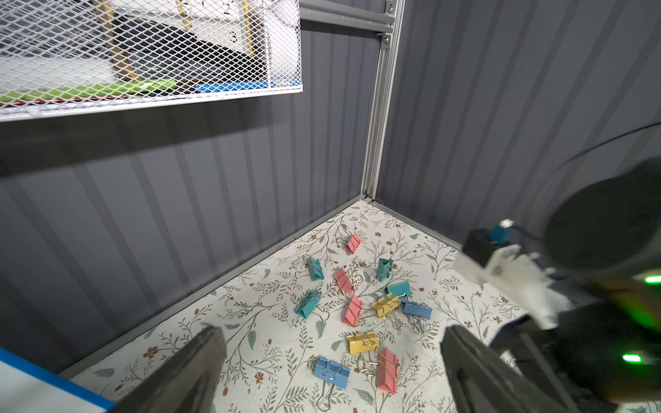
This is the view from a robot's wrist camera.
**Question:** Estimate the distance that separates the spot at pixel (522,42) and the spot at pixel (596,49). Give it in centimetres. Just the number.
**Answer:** 10.9

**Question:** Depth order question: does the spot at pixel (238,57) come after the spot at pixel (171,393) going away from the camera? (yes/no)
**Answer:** yes

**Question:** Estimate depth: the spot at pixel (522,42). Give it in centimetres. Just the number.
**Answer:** 44.9

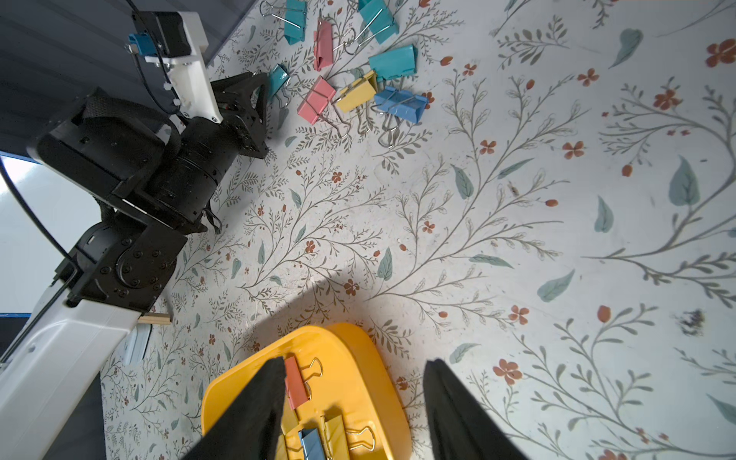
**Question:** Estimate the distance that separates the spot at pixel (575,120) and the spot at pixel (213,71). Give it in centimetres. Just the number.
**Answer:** 54.5

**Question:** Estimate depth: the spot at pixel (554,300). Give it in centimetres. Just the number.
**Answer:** 20.9

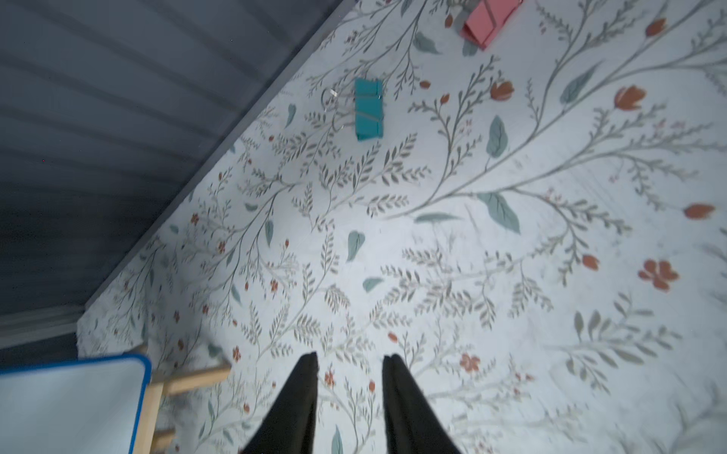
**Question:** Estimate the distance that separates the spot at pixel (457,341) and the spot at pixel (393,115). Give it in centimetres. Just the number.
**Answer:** 19.3

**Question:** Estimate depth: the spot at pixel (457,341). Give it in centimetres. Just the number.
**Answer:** 20.6

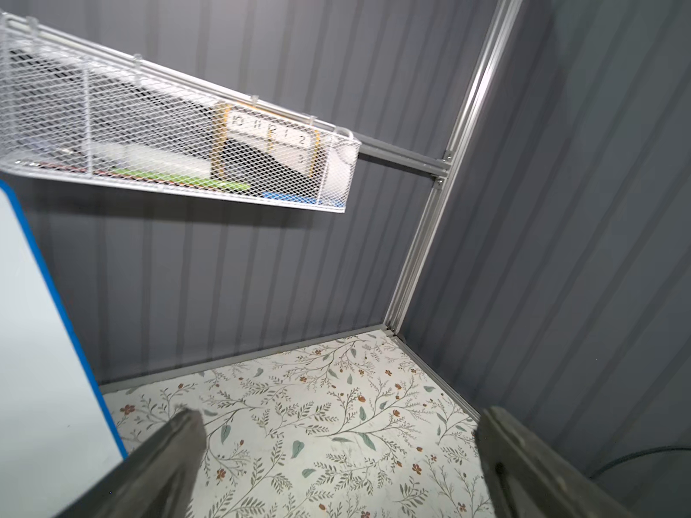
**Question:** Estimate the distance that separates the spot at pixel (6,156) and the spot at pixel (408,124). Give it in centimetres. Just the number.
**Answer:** 62.9

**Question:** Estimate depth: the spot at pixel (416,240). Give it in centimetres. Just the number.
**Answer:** 84.0

